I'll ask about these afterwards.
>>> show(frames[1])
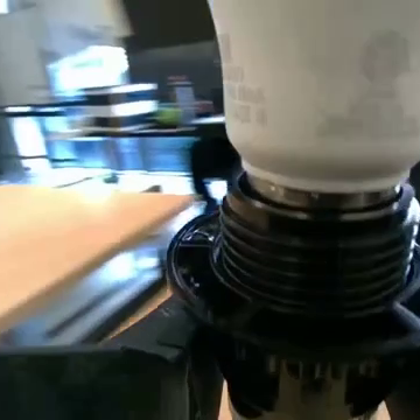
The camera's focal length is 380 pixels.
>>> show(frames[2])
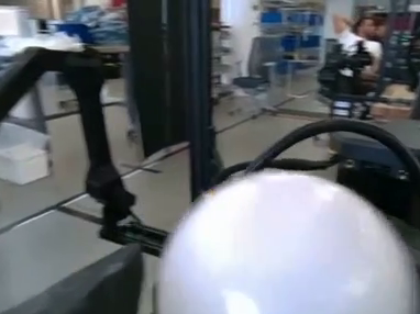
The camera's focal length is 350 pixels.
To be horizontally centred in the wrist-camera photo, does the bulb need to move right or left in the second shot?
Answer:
left
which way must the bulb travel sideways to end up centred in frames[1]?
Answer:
left
